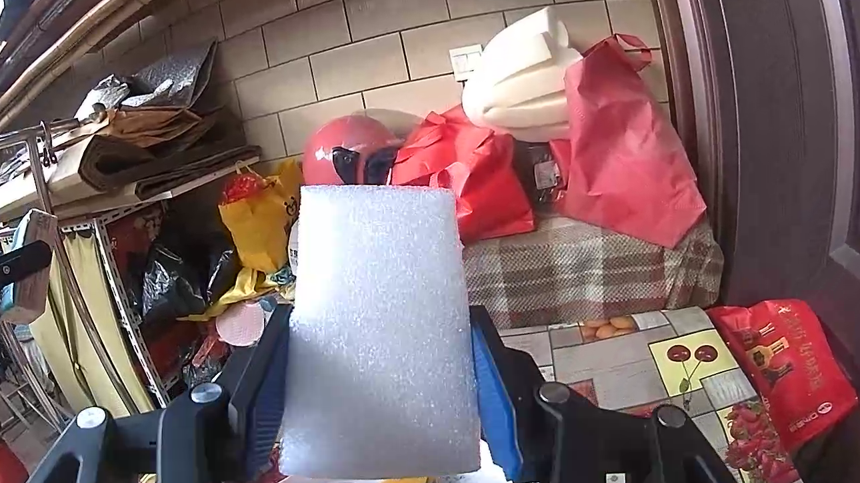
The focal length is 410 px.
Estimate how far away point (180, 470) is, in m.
0.050
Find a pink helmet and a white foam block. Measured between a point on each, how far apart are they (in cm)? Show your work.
Pink helmet: pixel (350, 140), depth: about 92.4 cm
White foam block: pixel (379, 384), depth: about 9.2 cm
Difference across the image: about 20.9 cm
Depth difference = 92.4 - 9.2 = 83.2 cm
Distance = sqrt(difference across the image^2 + depth difference^2) = sqrt(20.9^2 + 83.2^2) = 85.8 cm
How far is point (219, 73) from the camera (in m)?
1.204
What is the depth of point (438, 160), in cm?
77.5
